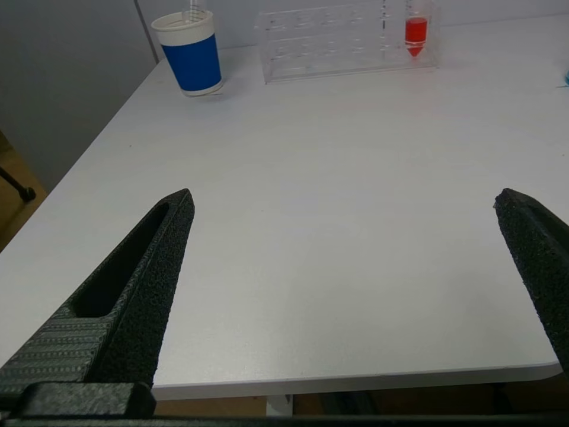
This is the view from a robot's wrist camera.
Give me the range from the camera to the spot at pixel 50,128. Approximately 0.907 metres
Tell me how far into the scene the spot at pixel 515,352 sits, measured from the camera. Approximately 0.205 metres
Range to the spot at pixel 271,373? Approximately 0.222 metres
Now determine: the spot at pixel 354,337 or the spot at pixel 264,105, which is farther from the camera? The spot at pixel 264,105
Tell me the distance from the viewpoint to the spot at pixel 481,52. Approximately 0.531 metres
